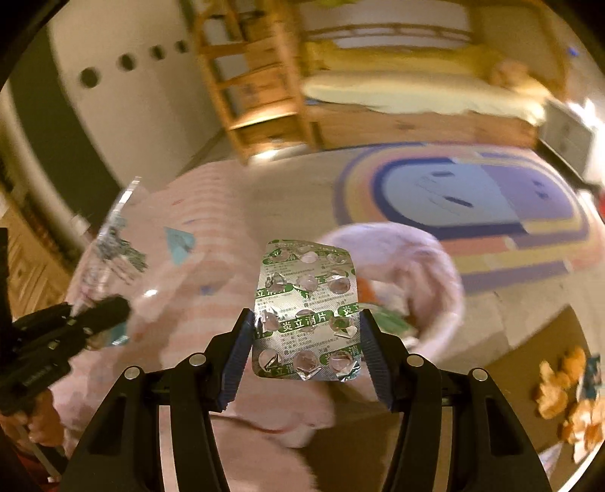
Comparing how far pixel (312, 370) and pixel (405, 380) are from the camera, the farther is pixel (312, 370).
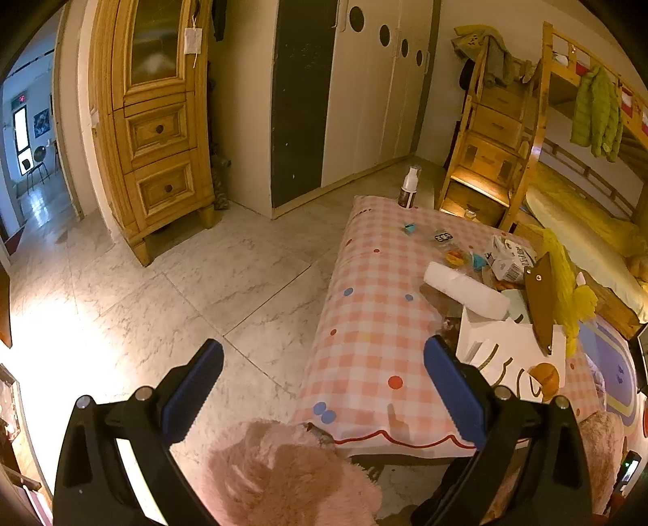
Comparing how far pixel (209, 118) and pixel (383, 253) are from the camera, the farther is pixel (209, 118).
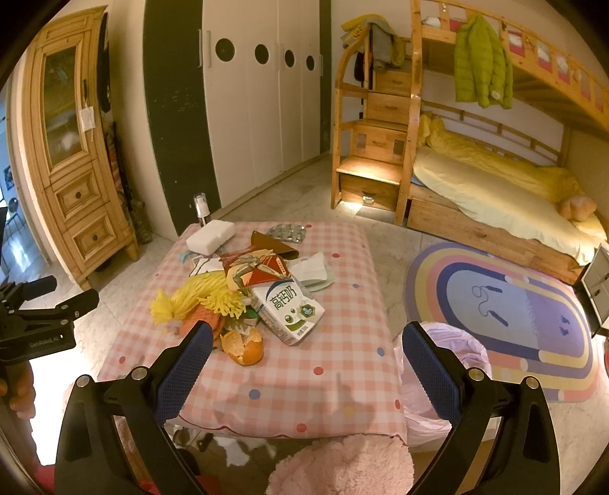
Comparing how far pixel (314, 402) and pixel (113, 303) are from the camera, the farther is pixel (113, 303).
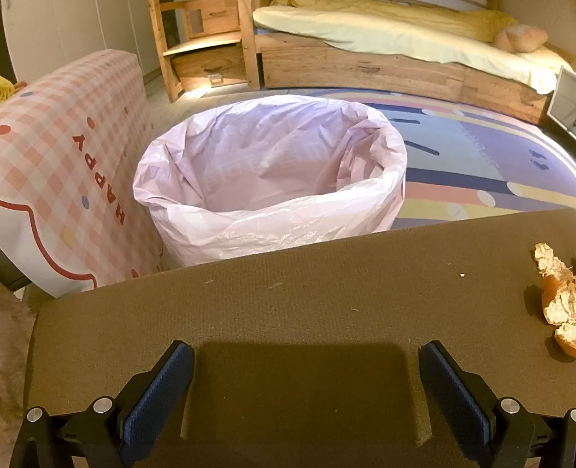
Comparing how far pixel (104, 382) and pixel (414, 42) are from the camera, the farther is pixel (414, 42).
